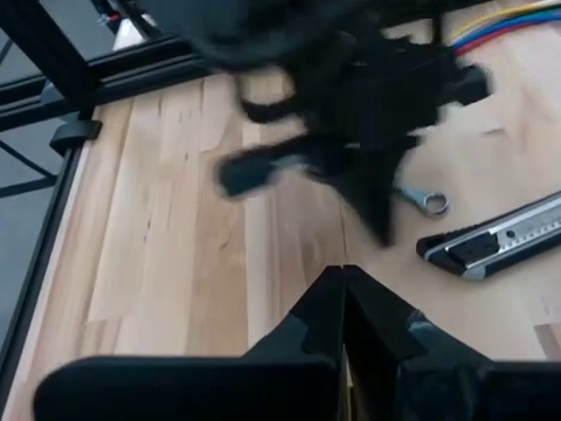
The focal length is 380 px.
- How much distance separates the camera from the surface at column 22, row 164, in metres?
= 1.977
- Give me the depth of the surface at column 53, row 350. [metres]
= 0.295
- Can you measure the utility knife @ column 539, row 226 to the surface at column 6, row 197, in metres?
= 2.191
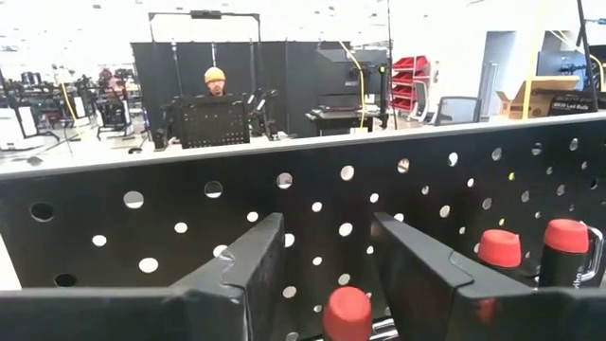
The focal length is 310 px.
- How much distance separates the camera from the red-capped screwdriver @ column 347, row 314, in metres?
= 0.087
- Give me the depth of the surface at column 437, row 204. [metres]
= 0.139
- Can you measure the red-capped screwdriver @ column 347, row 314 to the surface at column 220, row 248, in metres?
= 0.052
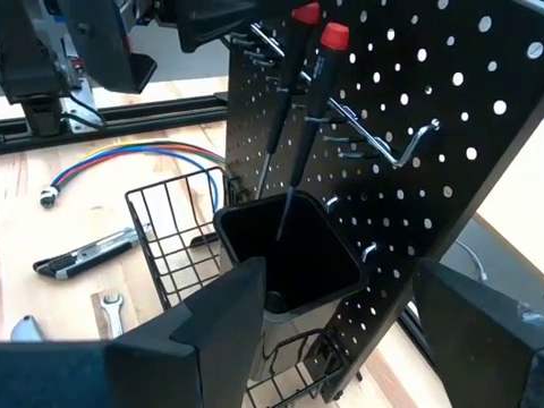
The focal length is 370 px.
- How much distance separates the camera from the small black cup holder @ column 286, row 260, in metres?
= 0.322
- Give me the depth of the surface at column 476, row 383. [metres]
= 0.070
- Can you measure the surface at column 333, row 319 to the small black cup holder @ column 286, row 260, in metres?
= 0.071
